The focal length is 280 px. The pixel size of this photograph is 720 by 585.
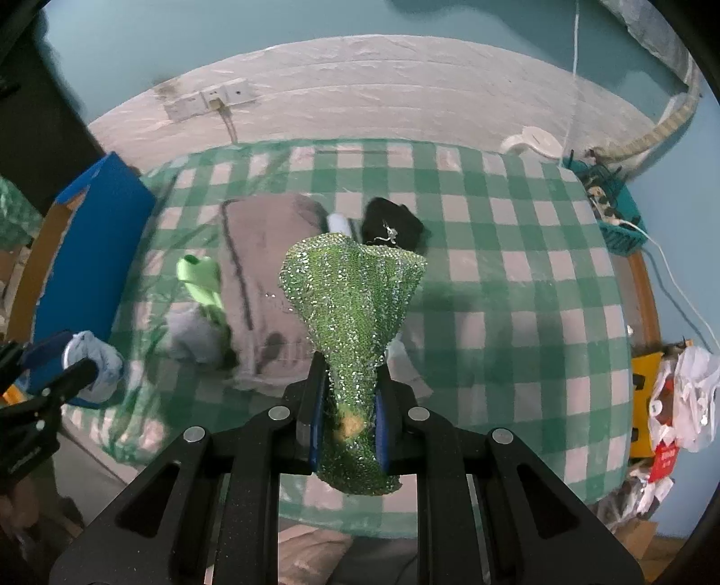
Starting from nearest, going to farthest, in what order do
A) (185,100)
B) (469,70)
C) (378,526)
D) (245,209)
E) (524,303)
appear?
(378,526) < (524,303) < (245,209) < (469,70) < (185,100)

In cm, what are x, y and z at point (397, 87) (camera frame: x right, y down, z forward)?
(12.8, -53.2, 57.6)

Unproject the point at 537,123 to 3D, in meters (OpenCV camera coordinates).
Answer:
(0.545, -0.484, 0.553)

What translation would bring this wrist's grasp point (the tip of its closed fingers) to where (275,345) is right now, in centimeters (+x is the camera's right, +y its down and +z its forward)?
(-5.3, 0.2, 6.2)

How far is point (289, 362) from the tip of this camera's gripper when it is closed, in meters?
0.071

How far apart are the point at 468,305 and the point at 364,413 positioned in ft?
0.623

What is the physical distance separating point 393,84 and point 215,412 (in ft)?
2.545

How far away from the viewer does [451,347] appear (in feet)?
0.753

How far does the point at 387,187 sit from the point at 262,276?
0.560ft

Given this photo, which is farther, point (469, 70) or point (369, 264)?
point (469, 70)

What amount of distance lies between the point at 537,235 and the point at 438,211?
0.119 m

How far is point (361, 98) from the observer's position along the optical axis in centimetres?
62.4

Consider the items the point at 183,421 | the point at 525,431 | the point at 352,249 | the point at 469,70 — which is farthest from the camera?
the point at 469,70

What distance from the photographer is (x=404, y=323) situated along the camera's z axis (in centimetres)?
24.4

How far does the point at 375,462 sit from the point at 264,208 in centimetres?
24.6

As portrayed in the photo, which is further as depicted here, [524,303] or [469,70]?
[469,70]

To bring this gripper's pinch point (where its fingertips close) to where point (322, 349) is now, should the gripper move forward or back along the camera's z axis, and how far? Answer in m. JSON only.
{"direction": "back", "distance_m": 0.025}

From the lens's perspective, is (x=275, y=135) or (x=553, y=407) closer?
(x=553, y=407)

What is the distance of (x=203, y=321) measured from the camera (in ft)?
0.684

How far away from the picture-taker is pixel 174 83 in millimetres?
546

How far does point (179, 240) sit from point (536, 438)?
0.433 m

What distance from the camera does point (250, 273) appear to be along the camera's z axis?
231mm

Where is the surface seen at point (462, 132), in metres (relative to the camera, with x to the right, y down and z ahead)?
(0.334, -0.466, 0.666)

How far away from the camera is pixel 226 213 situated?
255 mm

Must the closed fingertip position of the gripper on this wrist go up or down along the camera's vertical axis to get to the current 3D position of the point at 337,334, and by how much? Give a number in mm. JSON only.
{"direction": "up", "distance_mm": 21}

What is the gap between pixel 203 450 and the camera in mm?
59

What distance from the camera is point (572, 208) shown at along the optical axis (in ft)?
0.820
